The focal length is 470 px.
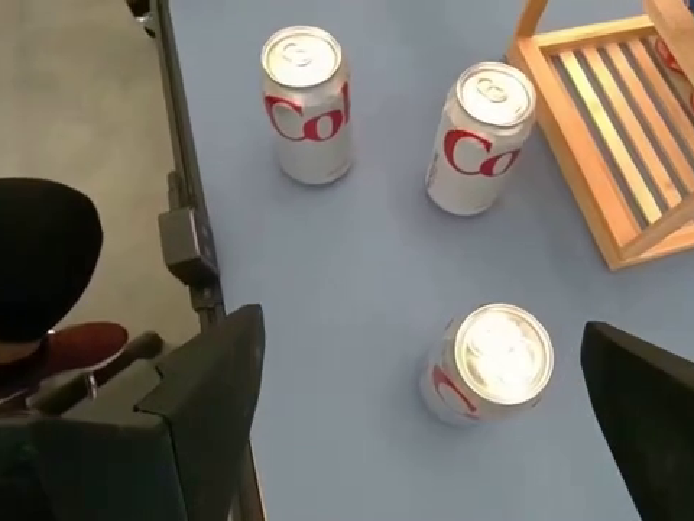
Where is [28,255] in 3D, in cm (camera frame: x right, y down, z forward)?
(-46.7, -0.7, 73.5)

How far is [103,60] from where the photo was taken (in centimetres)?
159.8

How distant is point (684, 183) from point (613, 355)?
0.422 metres

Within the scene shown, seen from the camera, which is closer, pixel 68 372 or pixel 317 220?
pixel 317 220

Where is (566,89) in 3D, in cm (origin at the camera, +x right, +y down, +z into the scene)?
(22.2, -17.4, 45.3)

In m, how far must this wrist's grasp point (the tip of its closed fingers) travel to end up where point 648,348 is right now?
0.043

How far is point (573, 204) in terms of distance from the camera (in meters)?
0.407

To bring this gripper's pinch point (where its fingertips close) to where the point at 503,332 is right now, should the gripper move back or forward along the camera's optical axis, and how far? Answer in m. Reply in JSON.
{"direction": "forward", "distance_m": 0.143}

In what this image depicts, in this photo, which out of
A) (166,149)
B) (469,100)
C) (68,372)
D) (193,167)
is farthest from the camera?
(166,149)

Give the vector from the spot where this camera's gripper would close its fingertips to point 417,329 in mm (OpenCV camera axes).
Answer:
(35, 36, 264)

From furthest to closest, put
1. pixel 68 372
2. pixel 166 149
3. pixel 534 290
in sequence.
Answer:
pixel 166 149 → pixel 68 372 → pixel 534 290

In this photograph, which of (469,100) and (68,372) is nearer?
(469,100)

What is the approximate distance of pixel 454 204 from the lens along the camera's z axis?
1.254ft

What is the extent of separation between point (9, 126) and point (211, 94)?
1388 mm

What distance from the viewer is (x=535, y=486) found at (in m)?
0.325

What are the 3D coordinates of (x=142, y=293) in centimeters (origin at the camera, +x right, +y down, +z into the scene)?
(-53.3, 8.6, 128.9)

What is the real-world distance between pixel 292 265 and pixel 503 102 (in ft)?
0.676

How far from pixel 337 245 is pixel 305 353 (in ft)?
0.309

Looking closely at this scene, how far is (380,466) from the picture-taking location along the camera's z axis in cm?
33.5

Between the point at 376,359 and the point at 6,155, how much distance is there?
5.076 ft

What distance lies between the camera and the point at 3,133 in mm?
1498

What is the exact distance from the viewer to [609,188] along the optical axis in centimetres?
38.4

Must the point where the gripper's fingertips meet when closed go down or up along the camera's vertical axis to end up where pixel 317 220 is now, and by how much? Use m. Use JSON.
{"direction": "up", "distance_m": 0.053}

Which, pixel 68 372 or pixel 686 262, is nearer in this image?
pixel 686 262

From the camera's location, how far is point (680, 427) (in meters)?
0.073

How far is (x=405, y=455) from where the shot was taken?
1.105ft

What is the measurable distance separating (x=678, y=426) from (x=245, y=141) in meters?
0.422
